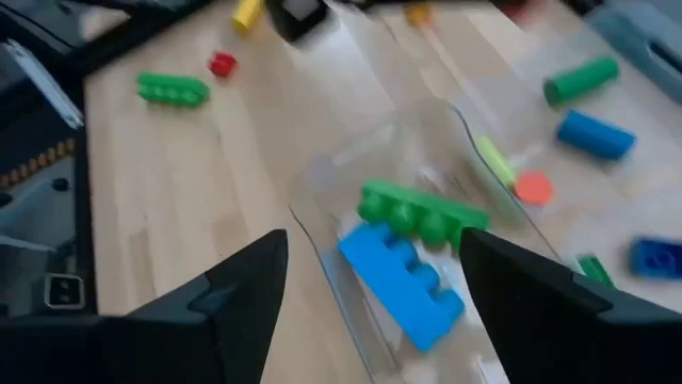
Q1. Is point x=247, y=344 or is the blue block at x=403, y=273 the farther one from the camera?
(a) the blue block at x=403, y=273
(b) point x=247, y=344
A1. a

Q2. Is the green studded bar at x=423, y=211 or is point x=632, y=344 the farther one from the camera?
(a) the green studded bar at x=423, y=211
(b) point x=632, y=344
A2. a

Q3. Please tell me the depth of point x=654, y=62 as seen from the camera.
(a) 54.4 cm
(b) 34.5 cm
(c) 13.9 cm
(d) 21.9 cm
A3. b

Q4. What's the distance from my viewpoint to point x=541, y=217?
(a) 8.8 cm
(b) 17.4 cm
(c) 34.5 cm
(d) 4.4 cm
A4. c

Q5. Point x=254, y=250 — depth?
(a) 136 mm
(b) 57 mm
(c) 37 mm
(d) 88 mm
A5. d

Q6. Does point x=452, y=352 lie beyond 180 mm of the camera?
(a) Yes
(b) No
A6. a

